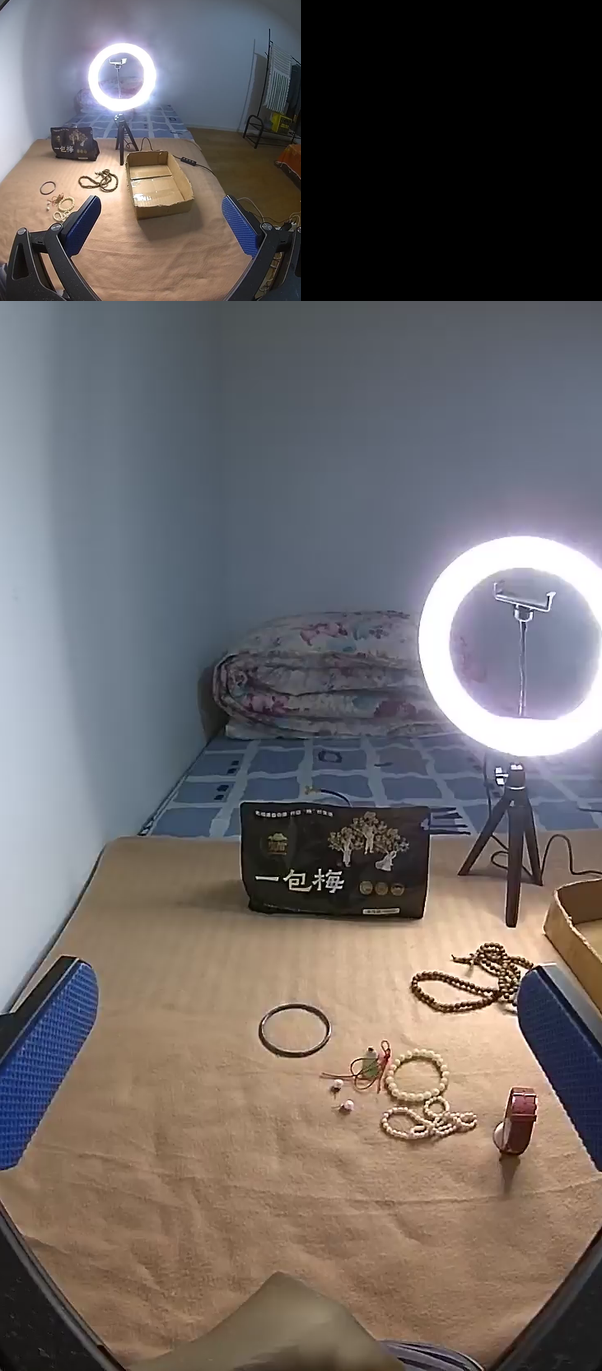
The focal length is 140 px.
the spot at (107, 214) z-depth	0.368 m.
measured depth of the spot at (196, 195)	0.445 m.
the spot at (96, 183)/the spot at (209, 211) farther from lens	The spot at (96, 183).
depth gap the spot at (165, 32) vs the spot at (56, 116)	0.366 m.
distance camera to the spot at (128, 132)	0.605 m.
line length the spot at (196, 195) to the spot at (107, 214)	0.289 m.
